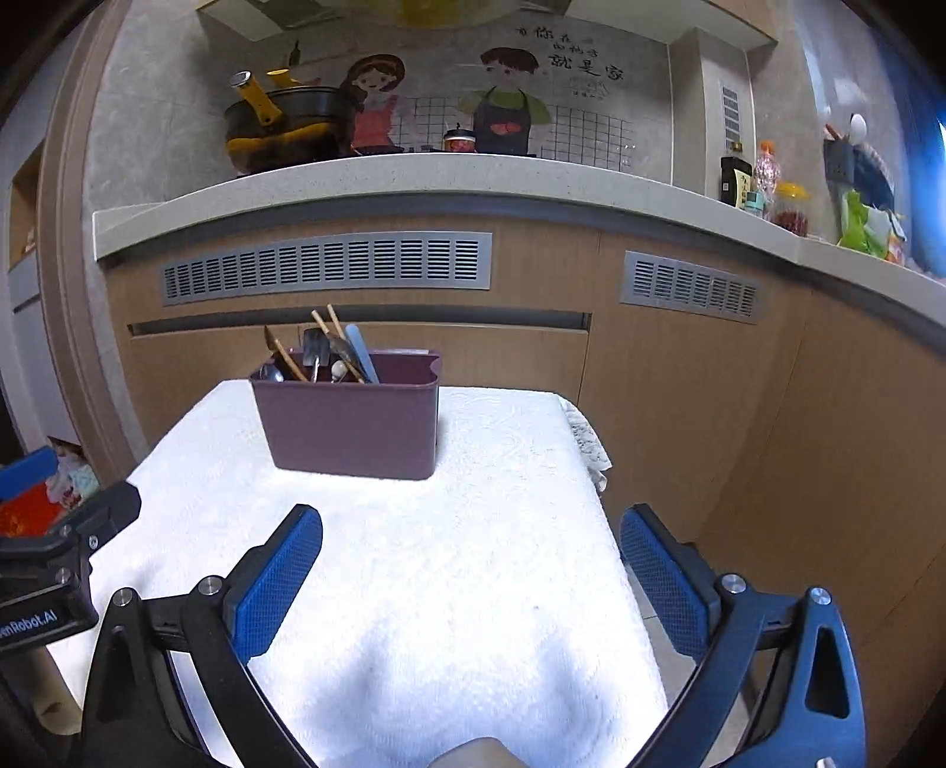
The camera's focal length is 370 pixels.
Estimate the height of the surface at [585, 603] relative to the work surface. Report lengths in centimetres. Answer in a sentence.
It's 0.0 cm up.
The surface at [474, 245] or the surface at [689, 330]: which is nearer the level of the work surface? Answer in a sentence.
It's the surface at [689, 330].
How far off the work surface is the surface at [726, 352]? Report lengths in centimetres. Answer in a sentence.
Its height is 8.8 cm.
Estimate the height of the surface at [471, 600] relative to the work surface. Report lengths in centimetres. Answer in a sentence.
It's 0.0 cm up.
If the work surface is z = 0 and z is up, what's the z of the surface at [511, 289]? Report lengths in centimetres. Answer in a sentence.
Its height is 14.6 cm.
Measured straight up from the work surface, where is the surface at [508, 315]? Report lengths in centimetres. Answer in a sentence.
It's 10.7 cm up.
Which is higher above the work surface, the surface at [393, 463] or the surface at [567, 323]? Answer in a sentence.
The surface at [567, 323] is higher.
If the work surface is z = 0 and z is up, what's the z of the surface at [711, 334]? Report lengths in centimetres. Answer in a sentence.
Its height is 11.6 cm.
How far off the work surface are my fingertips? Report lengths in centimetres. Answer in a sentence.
I'd estimate 14.2 cm.
